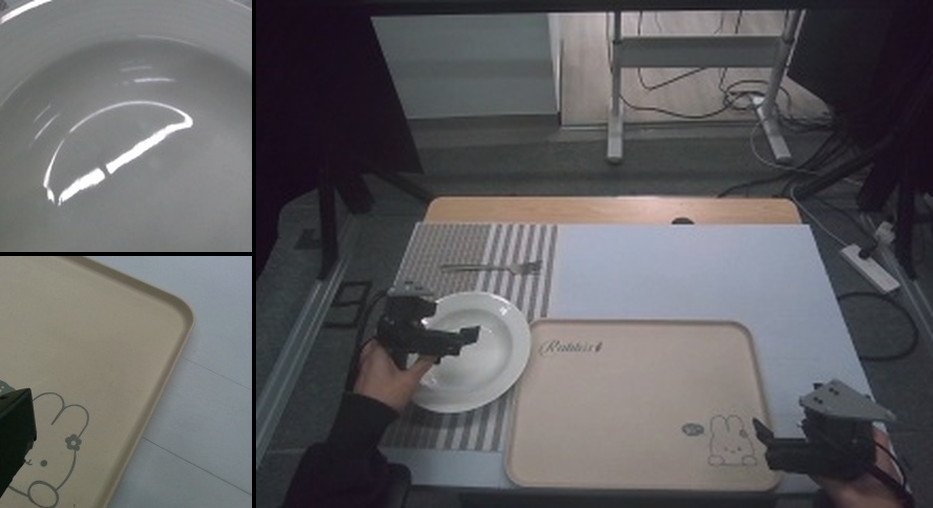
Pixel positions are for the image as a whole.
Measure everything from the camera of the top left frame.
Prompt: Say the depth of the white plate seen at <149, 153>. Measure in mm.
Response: about 162 mm

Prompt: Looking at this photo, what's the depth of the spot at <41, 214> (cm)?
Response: about 14.5 cm

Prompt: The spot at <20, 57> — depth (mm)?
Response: about 144 mm

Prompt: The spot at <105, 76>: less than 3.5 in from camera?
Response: no

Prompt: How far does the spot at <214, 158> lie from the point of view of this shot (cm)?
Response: about 16.5 cm

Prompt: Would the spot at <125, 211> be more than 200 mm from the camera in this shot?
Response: no

